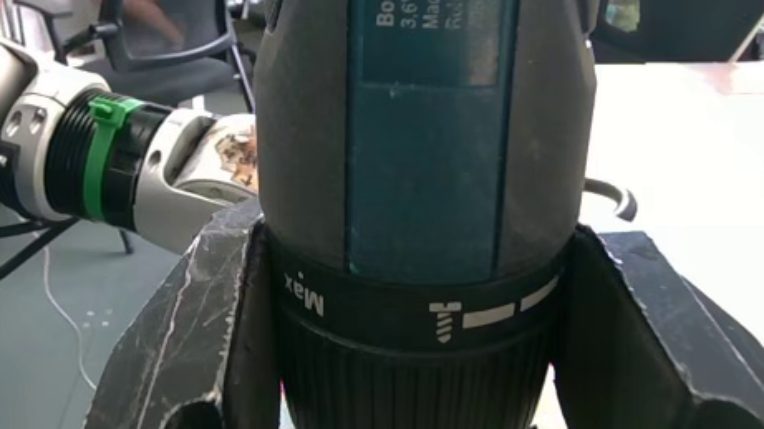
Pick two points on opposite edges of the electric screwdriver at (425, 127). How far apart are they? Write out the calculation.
Physical size ≈ 3.6 cm
Opposite edges: (257, 127), (588, 128)
Size in pixels = √((588 - 257)² + (128 - 127)²) = 331 px
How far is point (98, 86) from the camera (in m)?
0.277
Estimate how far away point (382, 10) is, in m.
0.061
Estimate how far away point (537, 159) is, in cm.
6.7
